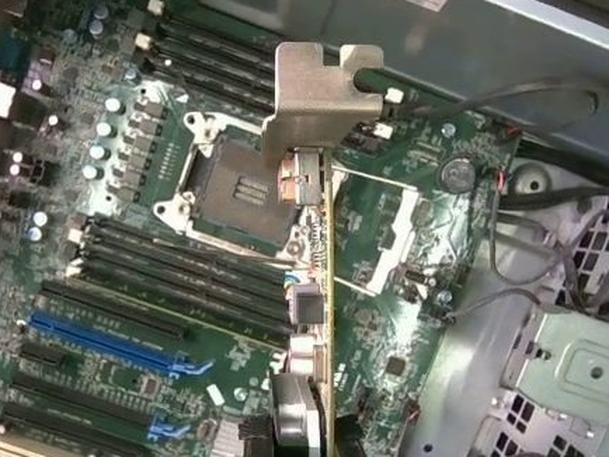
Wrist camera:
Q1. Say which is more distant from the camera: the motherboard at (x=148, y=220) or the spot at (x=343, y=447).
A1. The motherboard at (x=148, y=220).

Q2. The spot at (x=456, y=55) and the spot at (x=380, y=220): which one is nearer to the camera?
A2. The spot at (x=456, y=55).

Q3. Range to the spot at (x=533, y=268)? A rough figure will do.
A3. ~36 cm.

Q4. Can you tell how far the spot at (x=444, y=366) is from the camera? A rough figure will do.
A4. ~36 cm.

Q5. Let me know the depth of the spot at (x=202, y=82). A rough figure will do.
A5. ~33 cm.

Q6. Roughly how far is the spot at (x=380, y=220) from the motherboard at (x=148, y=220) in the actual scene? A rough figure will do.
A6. ~14 cm.

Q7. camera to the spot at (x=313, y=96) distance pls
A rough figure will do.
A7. ~13 cm.

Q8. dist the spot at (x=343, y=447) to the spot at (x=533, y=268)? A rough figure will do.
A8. ~27 cm.

